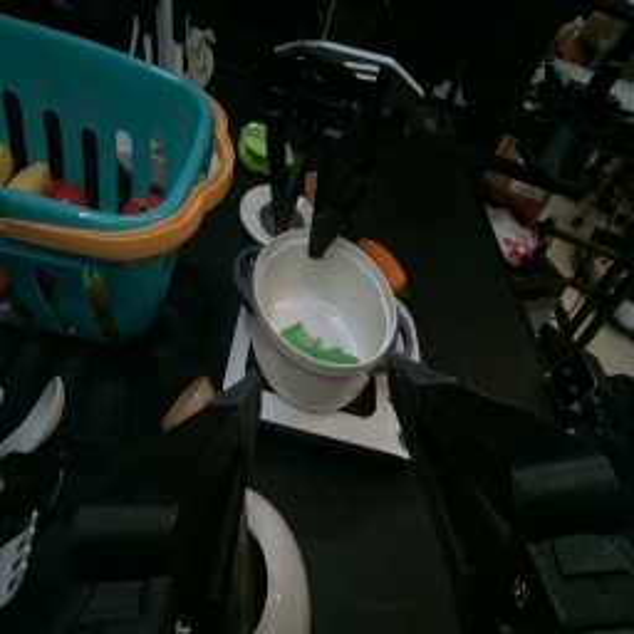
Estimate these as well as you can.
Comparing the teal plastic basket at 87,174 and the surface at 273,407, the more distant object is the teal plastic basket at 87,174.
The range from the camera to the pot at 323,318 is 0.361 m.
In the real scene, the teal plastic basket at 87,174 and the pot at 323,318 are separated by 0.270 m, point to point.
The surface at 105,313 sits 0.299 m from the camera.
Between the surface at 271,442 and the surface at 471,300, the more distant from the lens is the surface at 471,300.
